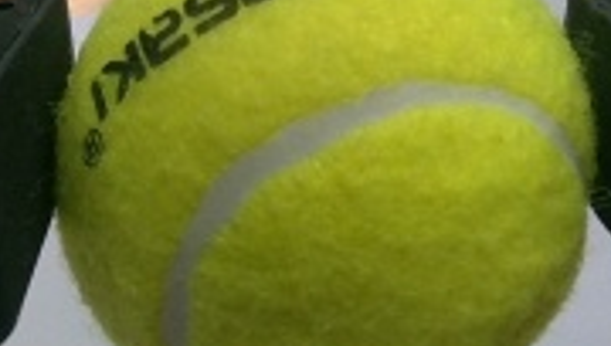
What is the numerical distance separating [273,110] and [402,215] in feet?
0.045

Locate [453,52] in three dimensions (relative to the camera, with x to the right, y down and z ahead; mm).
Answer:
(13, -10, 63)

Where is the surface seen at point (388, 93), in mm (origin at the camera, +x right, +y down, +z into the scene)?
(7, -7, 60)

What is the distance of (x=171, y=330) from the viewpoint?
0.226ft

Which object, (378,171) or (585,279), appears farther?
(585,279)

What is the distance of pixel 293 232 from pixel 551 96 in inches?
1.11

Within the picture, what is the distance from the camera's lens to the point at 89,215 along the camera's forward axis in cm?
7.1

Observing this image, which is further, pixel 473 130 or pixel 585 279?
pixel 585 279

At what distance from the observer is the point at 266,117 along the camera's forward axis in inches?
2.36

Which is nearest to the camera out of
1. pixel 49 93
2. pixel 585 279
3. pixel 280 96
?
pixel 280 96

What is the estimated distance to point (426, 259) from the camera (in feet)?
0.208

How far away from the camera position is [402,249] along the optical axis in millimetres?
62

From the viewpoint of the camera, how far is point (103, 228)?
0.069 meters

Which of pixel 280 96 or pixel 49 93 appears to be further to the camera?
pixel 49 93

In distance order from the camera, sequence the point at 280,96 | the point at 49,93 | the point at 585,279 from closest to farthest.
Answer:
the point at 280,96, the point at 49,93, the point at 585,279

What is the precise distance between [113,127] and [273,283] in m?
0.020

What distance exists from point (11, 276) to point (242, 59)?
0.131 ft

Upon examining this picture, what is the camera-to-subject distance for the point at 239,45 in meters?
0.061

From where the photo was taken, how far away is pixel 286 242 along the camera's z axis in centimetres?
6.1

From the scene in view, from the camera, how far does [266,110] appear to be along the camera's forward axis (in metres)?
0.060

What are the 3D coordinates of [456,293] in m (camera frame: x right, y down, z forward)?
(0.013, 0.010, 0.066)
